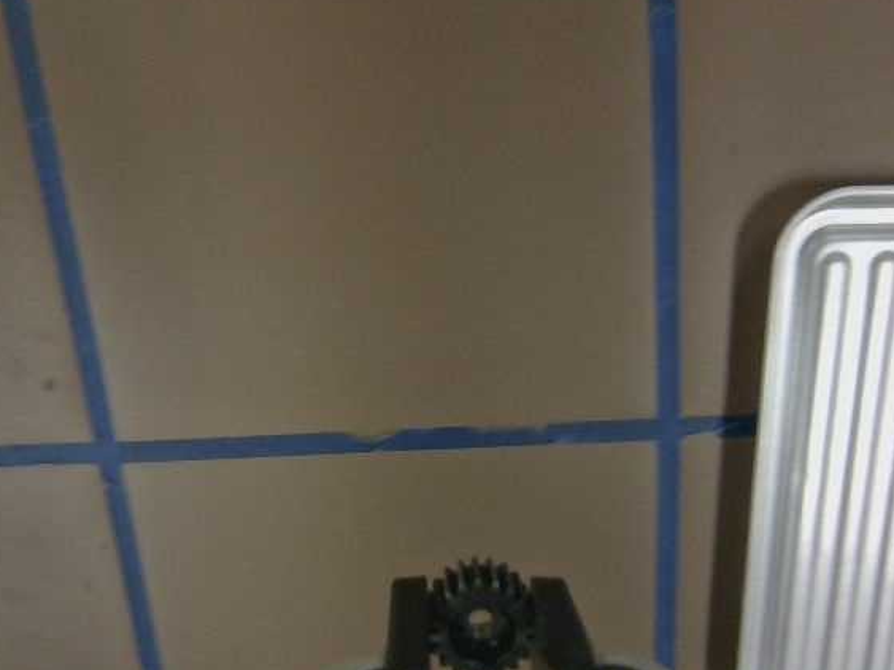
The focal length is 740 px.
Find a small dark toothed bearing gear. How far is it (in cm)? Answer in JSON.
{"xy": [481, 600], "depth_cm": 14.2}
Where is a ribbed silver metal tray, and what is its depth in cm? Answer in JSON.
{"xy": [836, 612], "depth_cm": 33.5}
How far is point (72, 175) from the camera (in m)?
0.288
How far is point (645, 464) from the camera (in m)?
0.317
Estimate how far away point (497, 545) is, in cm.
32.9
